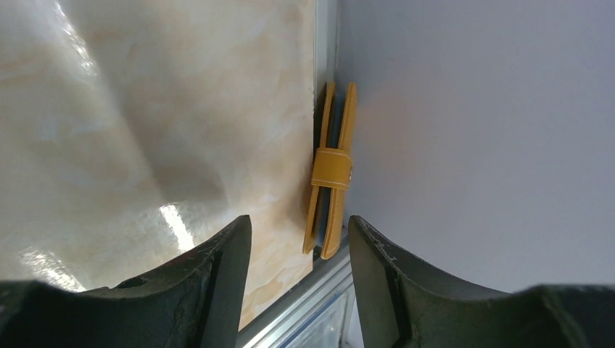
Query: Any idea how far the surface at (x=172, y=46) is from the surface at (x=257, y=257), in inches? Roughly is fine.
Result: 5 inches.
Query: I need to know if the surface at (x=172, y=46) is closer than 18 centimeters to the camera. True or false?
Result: True.
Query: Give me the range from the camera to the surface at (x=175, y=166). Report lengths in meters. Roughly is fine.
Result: 0.12 meters.
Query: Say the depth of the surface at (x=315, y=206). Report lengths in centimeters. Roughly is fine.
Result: 18 centimeters.
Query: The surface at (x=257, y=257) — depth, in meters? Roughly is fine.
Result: 0.20 meters.
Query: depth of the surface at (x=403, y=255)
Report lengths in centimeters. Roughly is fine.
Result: 10 centimeters.
